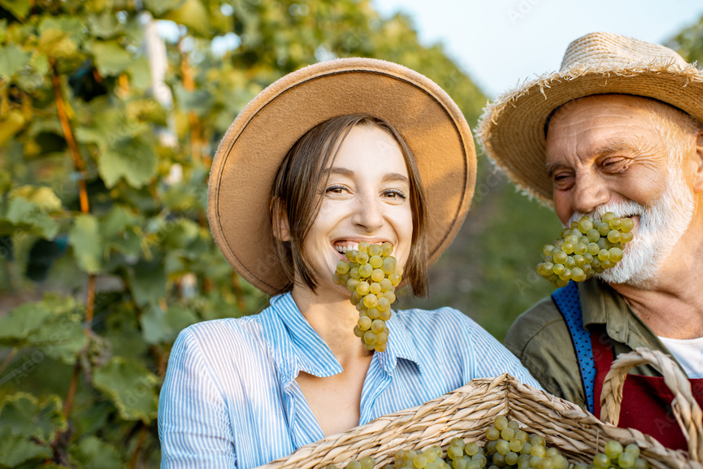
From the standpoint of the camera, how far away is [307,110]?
203 centimetres

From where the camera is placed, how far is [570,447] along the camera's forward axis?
5.03 feet

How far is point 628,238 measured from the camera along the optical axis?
185 cm

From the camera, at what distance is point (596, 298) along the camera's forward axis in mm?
2186

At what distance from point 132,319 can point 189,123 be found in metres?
1.45

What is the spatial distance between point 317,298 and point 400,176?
1.72 ft

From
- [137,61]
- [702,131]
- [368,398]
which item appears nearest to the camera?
[368,398]

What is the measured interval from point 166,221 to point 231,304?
2.19 feet

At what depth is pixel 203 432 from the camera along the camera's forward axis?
1618 mm

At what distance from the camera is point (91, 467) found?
7.95 feet

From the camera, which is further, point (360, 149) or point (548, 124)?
point (548, 124)

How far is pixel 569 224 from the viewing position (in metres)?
2.21

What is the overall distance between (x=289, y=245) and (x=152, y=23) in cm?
186

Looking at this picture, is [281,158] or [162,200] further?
[162,200]

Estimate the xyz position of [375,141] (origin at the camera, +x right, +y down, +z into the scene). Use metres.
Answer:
(0.09, -0.33, 1.95)

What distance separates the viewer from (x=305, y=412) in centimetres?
178

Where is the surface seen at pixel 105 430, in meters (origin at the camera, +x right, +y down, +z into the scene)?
(-1.29, 1.02, 2.91)

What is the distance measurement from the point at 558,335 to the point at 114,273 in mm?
2117

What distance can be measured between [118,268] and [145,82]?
3.05 feet

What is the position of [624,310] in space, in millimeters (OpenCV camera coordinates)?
(1088, 304, 2165)

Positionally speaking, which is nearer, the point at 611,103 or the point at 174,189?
the point at 611,103

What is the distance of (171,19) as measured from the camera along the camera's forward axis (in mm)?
3050

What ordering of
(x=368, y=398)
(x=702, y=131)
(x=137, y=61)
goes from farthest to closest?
(x=137, y=61) > (x=702, y=131) > (x=368, y=398)
